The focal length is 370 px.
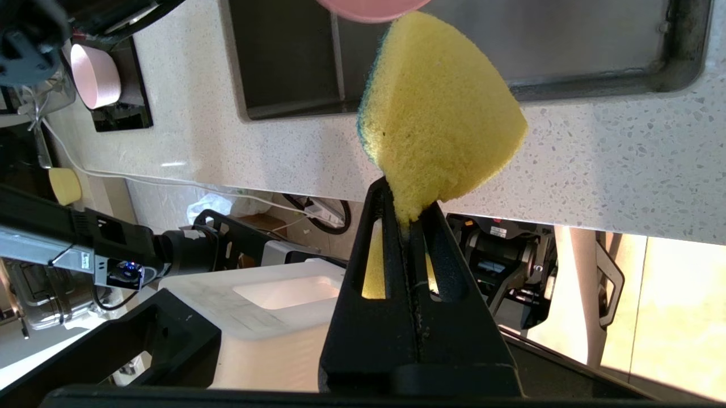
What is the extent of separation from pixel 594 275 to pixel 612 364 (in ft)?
1.33

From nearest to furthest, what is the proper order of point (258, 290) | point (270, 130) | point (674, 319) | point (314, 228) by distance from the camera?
point (258, 290)
point (270, 130)
point (674, 319)
point (314, 228)

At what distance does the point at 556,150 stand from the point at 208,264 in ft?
1.87

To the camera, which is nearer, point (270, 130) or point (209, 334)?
point (209, 334)

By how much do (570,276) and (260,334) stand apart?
3.057 feet

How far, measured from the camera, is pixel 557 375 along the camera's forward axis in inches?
13.62

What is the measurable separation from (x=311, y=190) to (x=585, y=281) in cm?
83.3

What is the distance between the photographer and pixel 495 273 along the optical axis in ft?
3.45

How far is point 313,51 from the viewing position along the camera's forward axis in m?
0.63

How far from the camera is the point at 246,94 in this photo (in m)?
0.55

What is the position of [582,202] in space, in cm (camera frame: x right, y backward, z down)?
(17.1, -28.6, -0.3)

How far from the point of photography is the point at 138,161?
0.79m

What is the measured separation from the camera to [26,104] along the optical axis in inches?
38.42

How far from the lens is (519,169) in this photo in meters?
0.31

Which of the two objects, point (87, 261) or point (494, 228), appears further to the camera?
point (494, 228)

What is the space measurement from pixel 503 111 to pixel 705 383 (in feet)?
4.52

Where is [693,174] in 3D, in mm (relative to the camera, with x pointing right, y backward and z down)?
(218, -241, -22)

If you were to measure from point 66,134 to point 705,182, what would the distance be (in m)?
1.38

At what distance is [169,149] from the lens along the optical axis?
0.69 m

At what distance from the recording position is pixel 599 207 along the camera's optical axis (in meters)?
0.28

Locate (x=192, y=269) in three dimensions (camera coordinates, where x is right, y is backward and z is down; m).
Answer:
(-0.293, -0.621, 0.107)

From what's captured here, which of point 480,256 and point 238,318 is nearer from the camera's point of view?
point 238,318

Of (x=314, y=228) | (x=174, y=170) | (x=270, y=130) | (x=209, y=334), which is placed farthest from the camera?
(x=314, y=228)
